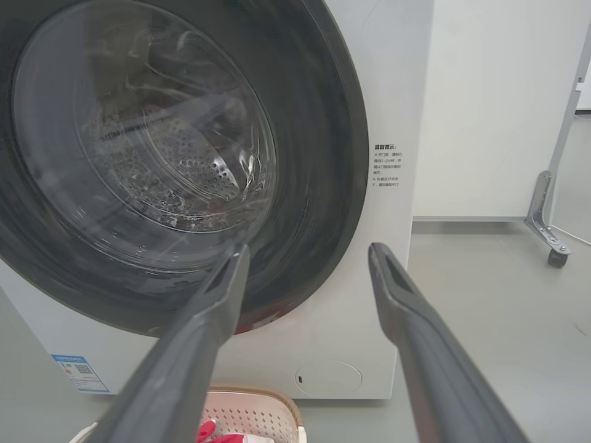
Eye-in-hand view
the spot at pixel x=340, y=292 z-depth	41.2 cm
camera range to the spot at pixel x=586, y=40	72.2 cm
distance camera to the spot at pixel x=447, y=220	100.7 cm
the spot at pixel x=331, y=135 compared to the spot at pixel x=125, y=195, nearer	the spot at pixel x=331, y=135
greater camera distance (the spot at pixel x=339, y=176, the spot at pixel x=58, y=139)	the spot at pixel x=58, y=139
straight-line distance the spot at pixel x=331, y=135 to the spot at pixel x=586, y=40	89.3 cm
